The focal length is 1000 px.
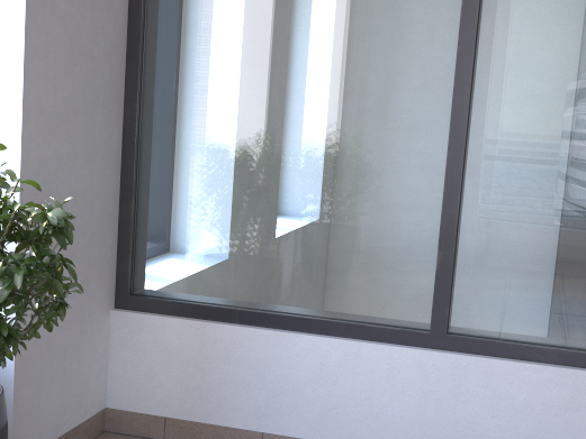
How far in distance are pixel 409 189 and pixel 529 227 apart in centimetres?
44

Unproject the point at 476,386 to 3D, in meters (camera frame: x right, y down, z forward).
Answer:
(0.65, 0.60, 3.57)

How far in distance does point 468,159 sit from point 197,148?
1014mm

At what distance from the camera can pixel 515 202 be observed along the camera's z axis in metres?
3.55

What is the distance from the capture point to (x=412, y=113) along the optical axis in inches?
142

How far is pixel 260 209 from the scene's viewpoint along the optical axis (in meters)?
3.77

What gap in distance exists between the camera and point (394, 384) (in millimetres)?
3643

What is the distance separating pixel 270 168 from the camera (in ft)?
12.3

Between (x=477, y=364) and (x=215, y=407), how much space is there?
1.01 m

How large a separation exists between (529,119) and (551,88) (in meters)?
0.13

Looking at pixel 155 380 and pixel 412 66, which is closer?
pixel 412 66

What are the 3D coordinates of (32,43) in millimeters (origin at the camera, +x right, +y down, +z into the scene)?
(-816, -552, 3110)

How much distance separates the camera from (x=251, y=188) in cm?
377

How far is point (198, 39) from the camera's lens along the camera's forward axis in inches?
149

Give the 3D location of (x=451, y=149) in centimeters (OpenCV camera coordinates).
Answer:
(56, -24, 356)

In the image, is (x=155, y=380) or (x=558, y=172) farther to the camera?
(x=155, y=380)

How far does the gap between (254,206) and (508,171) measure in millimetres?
935

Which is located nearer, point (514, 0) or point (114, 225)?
point (514, 0)

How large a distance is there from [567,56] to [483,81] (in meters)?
0.29

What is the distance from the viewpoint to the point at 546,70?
3.49 meters

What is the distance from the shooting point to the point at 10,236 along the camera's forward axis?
2418 mm
